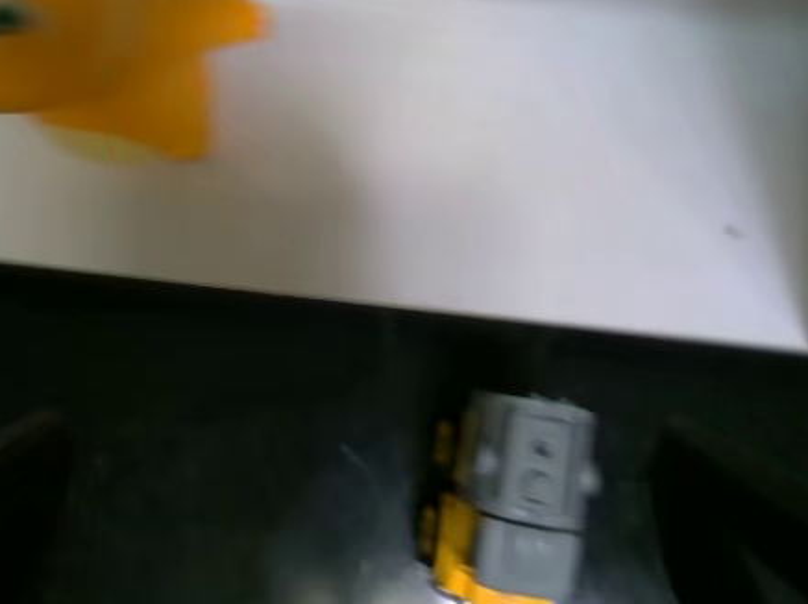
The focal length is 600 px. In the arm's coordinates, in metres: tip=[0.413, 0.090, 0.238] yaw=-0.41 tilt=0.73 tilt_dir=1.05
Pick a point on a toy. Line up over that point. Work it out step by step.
Toy: pixel (28, 24)
Going straight down, the gripper lands at: (312, 452)
Gap right in the image ≈ -0.072 m
Gap up in the image ≈ 0.100 m
Image right, in the arm's axes = (cos(yaw), sin(yaw)) = (cos(-0.41), sin(-0.41)) = (0.917, -0.399)
Image up, in the arm's axes = (-sin(yaw), cos(yaw)) = (0.399, 0.917)
Move = gap right × image right + gap up × image up = -0.072 × (0.917, -0.399) + 0.100 × (0.399, 0.917) = (-0.026, 0.120) m
Goal = tip + move = (0.413, 0.090) + (-0.026, 0.120) = (0.387, 0.210) m
Distance to move = √((-0.026)² + 0.120²) = 0.123 m
Lined up already (within 0.02 m)? 0.123 ≥ 0.02, so no
